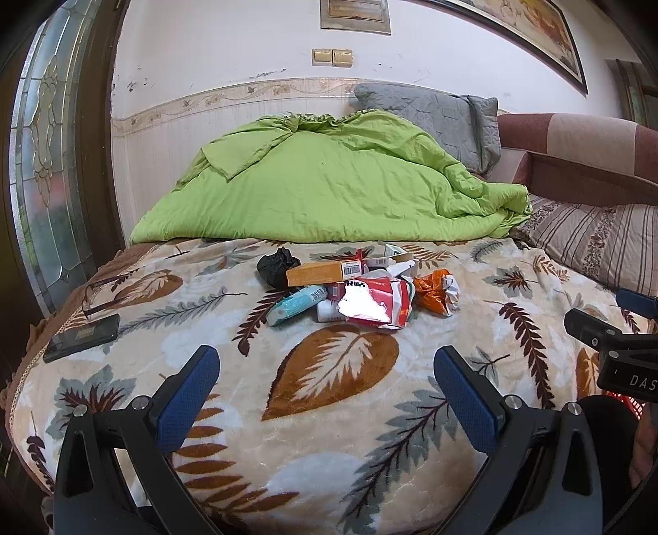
closer one (the green duvet at x=329, y=185, the teal pack at x=294, y=305) - The teal pack
the crumpled orange wrapper at x=432, y=294 z-depth - 33.7 cm
the grey pillow at x=444, y=119 z distance from camera - 82.1 cm
depth order point x=129, y=205 vs the black crumpled bag at x=278, y=266 - farther - Point x=129, y=205
distance between the teal pack at x=294, y=305 and the black crumpled bag at x=278, y=266 - 12.0 cm
the leaf-patterned blanket at x=329, y=412 depth (from camera) - 19.9 cm
the green duvet at x=329, y=185 → the grey pillow at x=444, y=119 length - 62.7 cm
the orange box at x=323, y=274 depth value - 33.4 cm
